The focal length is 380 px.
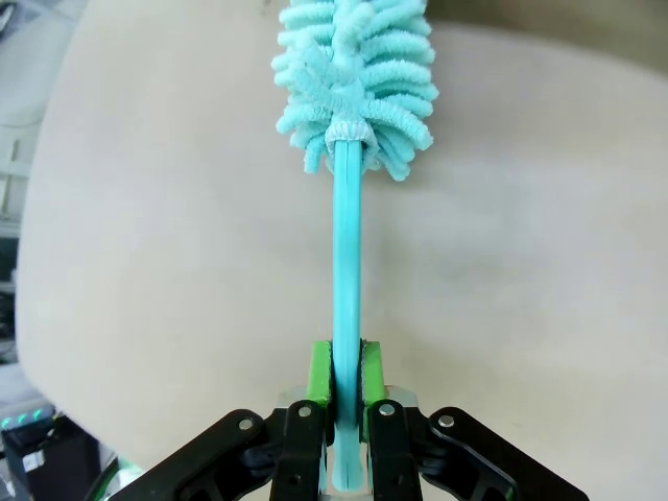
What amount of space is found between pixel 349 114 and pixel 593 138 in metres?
0.168

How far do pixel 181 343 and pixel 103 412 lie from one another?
0.482ft

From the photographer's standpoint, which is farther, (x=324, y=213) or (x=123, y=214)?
(x=123, y=214)

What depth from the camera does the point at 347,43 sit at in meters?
0.127

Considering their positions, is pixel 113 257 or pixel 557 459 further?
pixel 113 257

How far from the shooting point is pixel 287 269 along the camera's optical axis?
24.9cm

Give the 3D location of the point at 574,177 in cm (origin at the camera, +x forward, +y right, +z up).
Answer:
(19.6, 14.3, 4.8)

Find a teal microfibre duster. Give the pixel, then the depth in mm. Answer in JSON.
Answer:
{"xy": [355, 72], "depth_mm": 130}

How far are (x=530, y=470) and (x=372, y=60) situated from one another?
14.8 cm

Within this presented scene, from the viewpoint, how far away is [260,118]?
10.09 inches

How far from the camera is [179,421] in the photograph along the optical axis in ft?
0.907

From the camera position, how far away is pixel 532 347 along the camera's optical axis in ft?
0.667

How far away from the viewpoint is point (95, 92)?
320 mm

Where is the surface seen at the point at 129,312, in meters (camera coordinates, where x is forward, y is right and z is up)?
(0.292, -0.181, -0.048)

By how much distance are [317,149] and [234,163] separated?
0.135m

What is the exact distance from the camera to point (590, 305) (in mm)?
193

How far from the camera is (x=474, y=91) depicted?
21.4 centimetres
